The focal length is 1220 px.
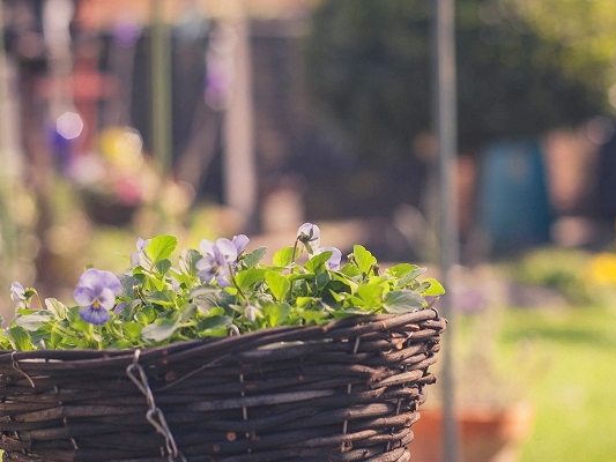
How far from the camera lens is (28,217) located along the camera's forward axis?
782cm

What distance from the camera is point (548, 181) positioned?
39.4 feet

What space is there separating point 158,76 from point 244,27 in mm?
7127

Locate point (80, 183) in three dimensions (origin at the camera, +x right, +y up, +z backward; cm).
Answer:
(-150, 32, -802)

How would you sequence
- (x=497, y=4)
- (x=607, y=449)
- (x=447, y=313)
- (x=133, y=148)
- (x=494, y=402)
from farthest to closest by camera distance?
(x=133, y=148) → (x=497, y=4) → (x=607, y=449) → (x=494, y=402) → (x=447, y=313)

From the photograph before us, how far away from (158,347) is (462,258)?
8809mm

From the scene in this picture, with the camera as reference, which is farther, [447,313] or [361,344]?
[447,313]

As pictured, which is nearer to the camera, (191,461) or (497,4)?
(191,461)

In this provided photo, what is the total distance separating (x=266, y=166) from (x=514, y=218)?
2.47 meters

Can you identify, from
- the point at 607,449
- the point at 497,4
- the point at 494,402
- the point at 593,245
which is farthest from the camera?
the point at 593,245

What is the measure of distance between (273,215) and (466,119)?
164 inches

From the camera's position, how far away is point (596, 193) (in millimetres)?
12992

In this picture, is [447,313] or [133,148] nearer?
[447,313]

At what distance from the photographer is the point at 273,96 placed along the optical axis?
38.7 feet

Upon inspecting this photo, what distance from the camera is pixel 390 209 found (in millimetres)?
12252

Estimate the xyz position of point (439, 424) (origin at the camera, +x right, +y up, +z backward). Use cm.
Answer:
(35, -52, -323)

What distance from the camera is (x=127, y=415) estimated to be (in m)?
1.13

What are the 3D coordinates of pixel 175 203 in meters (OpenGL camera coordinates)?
(-0.90, 0.18, -8.27)

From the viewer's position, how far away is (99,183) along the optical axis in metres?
7.91

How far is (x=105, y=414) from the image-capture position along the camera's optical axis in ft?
3.73

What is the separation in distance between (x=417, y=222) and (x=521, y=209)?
1328 mm

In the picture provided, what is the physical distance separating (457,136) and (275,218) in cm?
411

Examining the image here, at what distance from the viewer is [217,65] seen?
10289 millimetres
